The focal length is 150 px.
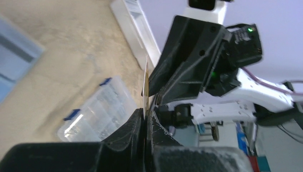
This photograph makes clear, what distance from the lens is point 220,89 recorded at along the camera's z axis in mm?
322

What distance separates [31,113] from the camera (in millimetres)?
259

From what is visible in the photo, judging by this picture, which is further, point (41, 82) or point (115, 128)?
point (115, 128)

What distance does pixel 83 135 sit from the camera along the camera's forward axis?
30.7 centimetres

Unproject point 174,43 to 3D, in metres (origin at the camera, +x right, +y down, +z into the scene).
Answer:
(0.026, -0.056, 0.198)

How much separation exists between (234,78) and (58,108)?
1.180 ft

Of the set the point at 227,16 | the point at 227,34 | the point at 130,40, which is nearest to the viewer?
the point at 227,34

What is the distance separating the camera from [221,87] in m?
0.316

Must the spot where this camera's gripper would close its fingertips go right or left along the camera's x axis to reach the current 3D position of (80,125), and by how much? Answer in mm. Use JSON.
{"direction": "left", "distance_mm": 136}

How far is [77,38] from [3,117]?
0.217 meters

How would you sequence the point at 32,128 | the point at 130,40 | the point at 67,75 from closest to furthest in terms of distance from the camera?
the point at 32,128 < the point at 67,75 < the point at 130,40

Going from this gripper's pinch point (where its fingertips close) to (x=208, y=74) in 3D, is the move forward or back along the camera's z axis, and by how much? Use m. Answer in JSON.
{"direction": "forward", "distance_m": 0.072}

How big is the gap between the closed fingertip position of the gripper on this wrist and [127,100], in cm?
28.7

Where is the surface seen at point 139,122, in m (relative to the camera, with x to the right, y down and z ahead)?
(-0.010, 0.024, 0.106)

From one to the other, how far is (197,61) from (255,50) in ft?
0.423

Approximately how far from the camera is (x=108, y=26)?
47.3 centimetres

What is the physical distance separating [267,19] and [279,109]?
1.167 feet

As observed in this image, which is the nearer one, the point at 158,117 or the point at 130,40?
the point at 130,40

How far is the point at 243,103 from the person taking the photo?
0.483 m

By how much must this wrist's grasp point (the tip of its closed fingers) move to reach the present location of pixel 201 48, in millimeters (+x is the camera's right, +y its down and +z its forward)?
(66, -70, 39)

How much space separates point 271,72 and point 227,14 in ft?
1.083

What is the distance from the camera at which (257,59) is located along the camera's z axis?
256mm

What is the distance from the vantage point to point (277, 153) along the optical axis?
215.7 centimetres

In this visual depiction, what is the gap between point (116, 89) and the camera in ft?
1.289

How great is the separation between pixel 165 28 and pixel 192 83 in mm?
544

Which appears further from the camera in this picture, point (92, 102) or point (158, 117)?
point (158, 117)

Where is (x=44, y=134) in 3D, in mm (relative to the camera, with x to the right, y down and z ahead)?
(-194, 85, 271)
